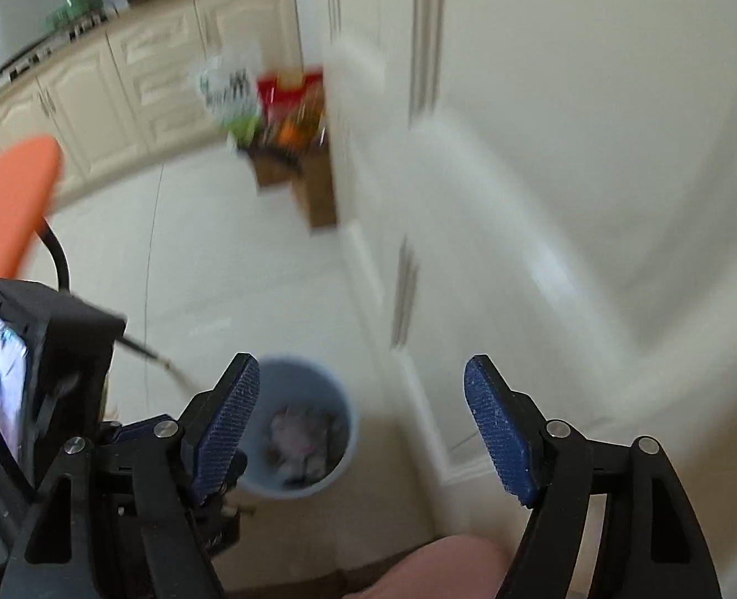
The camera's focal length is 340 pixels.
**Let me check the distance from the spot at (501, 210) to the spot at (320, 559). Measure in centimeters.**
76.2

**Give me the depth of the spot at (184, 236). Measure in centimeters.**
109.9

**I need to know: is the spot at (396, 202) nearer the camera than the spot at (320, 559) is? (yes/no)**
Yes

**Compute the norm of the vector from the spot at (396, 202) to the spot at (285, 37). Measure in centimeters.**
127.9

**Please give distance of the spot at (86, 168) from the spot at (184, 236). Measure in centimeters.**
82.8

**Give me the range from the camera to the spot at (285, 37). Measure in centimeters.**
110.4

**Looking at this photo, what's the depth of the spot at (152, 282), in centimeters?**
98.4

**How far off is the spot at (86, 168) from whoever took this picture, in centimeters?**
116.2

